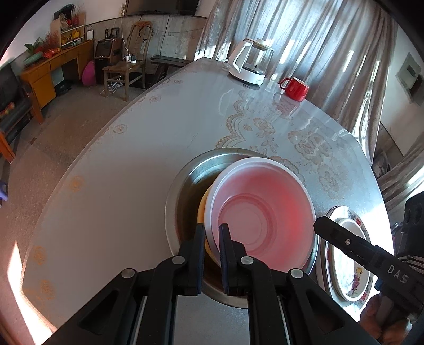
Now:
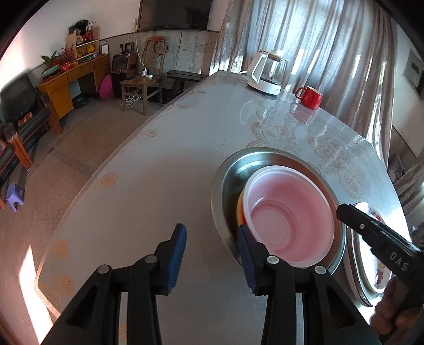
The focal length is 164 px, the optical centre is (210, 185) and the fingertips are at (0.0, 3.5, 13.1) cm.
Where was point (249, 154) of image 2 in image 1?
[214, 156]
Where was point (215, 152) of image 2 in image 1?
[185, 149]
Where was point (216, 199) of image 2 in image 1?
[170, 204]
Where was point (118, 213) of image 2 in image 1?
[85, 218]
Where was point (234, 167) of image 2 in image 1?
[195, 171]
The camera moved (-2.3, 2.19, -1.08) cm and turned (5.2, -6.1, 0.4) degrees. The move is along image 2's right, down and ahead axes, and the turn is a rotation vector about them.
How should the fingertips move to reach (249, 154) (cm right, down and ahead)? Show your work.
In image 1: (214, 156)
Lens distortion: too large to triangulate
Depth by eye ≈ 18.8 cm
Right of the camera ≈ 4.7 cm
Down from the camera ≈ -3.7 cm
Offset = (right, down, depth) - fingertips = (4.7, -3.7, 18.8) - (0.0, 3.5, 13.1) = (4.7, -7.2, 5.7) cm
Between the fingers? no
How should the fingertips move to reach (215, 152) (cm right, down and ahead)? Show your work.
In image 1: (185, 149)
Lens distortion: too large to triangulate
Depth by eye ≈ 26.1 cm
Right of the camera = (x - centre x) × depth / focal length = (215 - 210) × 26.1 / 164 = 0.8 cm
Down from the camera = (y - centre y) × depth / focal length = (152 - 185) × 26.1 / 164 = -5.3 cm
Offset = (right, down, depth) - fingertips = (0.8, -5.3, 26.1) - (0.0, 3.5, 13.1) = (0.8, -8.8, 13.0) cm
Between the fingers? no
